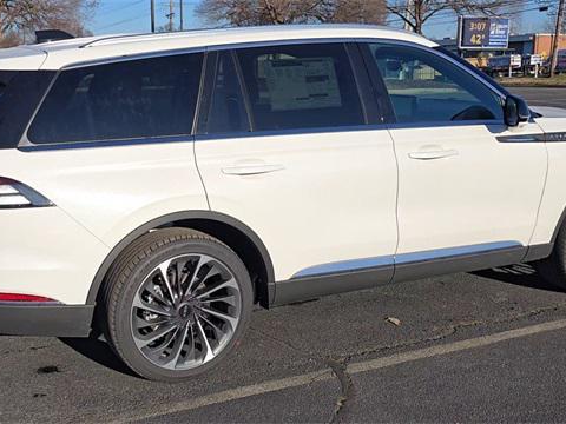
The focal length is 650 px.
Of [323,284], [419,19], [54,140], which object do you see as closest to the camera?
[54,140]

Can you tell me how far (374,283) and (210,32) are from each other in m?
1.75

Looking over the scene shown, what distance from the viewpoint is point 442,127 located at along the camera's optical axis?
3961 mm

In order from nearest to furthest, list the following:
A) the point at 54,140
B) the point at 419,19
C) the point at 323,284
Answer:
the point at 54,140 < the point at 323,284 < the point at 419,19

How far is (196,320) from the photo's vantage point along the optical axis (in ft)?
11.5

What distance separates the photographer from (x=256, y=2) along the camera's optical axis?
132 feet

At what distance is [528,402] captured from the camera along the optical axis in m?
3.26

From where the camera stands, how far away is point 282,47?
12.2ft

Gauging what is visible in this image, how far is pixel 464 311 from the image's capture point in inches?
174

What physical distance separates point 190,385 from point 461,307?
6.56ft

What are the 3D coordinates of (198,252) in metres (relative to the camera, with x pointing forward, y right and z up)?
(3.37, -0.44, -0.21)

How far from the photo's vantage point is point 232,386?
3422 mm

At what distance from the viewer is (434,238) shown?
4.00m

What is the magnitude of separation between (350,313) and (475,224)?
99cm

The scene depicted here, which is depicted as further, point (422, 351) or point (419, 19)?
point (419, 19)

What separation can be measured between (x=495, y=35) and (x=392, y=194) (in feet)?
141

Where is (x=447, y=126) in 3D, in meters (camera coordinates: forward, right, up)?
(3.98, 0.99, 0.52)

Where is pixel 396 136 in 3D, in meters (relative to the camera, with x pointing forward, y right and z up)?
(3.80, 0.66, 0.44)

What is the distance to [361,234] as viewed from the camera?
3.76 meters

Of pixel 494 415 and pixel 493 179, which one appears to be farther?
pixel 493 179

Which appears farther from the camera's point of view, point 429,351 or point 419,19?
point 419,19

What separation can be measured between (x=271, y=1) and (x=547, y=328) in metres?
36.4

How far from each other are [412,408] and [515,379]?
0.67 metres
